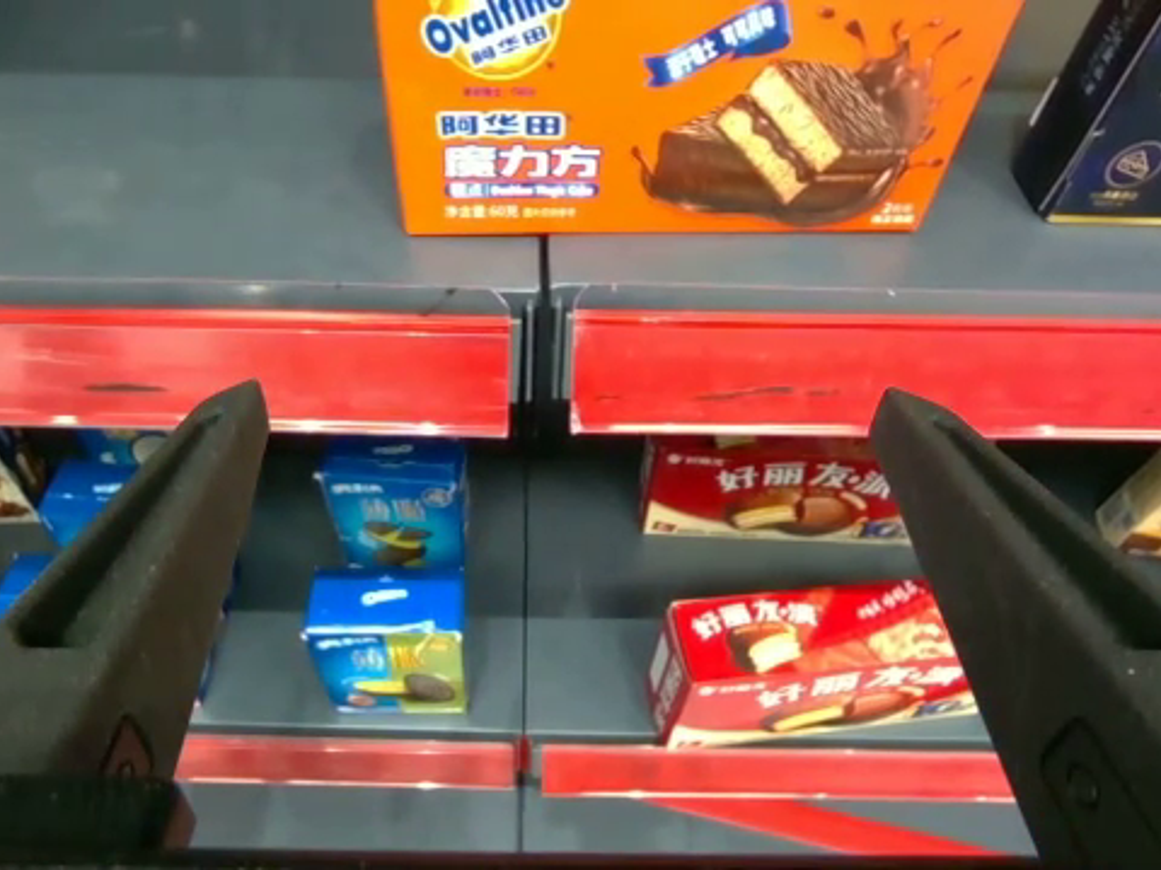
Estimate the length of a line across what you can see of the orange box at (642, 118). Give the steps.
True span ≈ 17.1 cm
Opposite edges: (388, 118), (968, 118)
Span in the image = 968 − 388 = 580 px
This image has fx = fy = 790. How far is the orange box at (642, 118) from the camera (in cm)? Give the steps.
Depth = focal length × true span ÷ span in the image = 790 × 17.1 ÷ 580 = 23.3 cm
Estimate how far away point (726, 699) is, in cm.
47.2
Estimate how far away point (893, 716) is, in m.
0.52
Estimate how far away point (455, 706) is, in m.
0.53
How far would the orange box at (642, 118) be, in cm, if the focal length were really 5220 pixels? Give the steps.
Depth = focal length × true span ÷ span in the image = 5220 × 17.1 ÷ 580 = 153.9 cm
